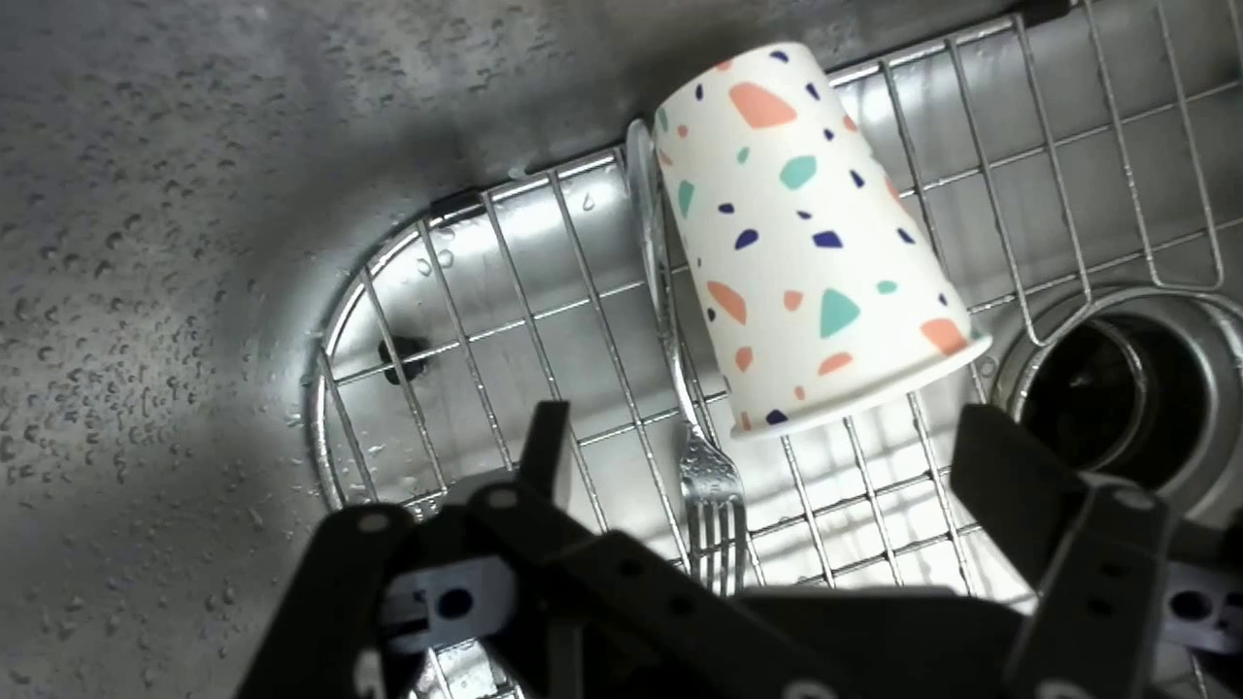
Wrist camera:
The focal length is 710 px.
[request] From the image, estimate how long the white paper cup really is. Round it. Answer in a sentence.
[reply] That's around 11 cm.
[request] How wide is the white paper cup where the fingers would close on it? Round it. Tell me briefly.
[reply] Around 7 cm, I'd say.
[request] What's the distance to the white paper cup from the camera position? Round it. Answer in a sentence.
[reply] I'd estimate 21 cm.
